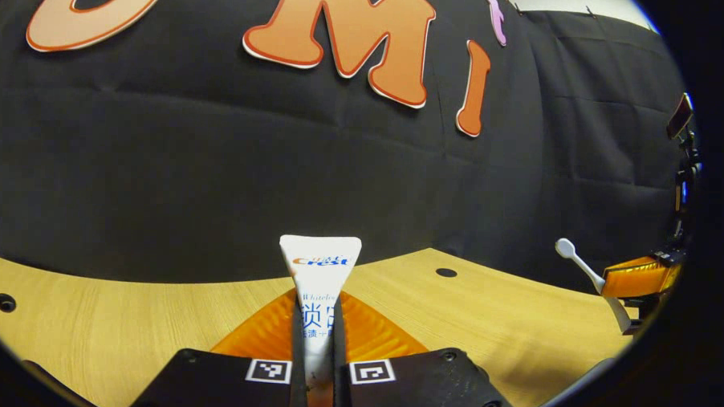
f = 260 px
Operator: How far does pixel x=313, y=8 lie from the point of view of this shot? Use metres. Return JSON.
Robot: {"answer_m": 0.284}
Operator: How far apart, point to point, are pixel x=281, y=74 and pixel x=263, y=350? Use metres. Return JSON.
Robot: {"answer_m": 0.360}
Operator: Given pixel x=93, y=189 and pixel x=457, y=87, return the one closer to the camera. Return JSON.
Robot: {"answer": "pixel x=93, y=189"}
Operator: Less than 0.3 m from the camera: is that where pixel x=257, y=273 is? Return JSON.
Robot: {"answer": false}
